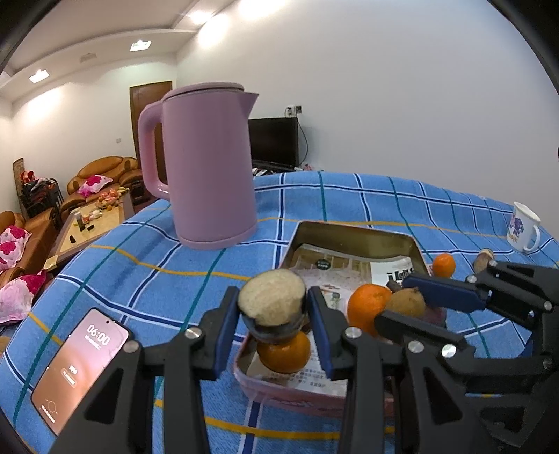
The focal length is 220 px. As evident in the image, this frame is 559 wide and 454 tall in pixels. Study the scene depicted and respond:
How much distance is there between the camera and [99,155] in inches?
104.37

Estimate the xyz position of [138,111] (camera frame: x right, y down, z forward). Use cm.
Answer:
(-252.8, -237.6, 287.8)

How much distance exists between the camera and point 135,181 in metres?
2.633

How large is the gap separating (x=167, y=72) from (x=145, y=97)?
2.299 feet

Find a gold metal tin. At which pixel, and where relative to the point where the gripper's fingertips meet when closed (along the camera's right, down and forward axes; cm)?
[353, 234], offset (9.9, -4.0, 12.1)

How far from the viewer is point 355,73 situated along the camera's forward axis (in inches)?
44.64

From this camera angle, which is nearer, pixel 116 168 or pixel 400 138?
pixel 400 138

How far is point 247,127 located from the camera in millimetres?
268

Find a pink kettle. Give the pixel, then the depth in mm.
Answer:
(206, 164), 247 mm

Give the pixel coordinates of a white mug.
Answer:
(524, 227)

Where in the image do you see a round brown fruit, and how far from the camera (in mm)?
(407, 302), 99 mm

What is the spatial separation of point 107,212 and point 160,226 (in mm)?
1556

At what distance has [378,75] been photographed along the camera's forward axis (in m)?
1.025

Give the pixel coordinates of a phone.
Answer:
(79,367)

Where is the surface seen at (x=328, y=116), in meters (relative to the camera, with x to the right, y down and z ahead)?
(0.434, -0.977, 1.466)

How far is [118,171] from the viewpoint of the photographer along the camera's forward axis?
2636mm

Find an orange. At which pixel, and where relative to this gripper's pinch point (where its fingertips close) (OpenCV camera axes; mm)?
(285, 353), offset (8, 40, -5)

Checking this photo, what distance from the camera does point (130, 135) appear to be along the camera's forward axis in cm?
296.4

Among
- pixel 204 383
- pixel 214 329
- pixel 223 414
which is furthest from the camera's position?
pixel 204 383

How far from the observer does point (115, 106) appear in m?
2.489

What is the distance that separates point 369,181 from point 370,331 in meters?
0.334

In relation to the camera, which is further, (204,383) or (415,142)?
(415,142)

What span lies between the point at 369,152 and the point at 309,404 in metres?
1.604
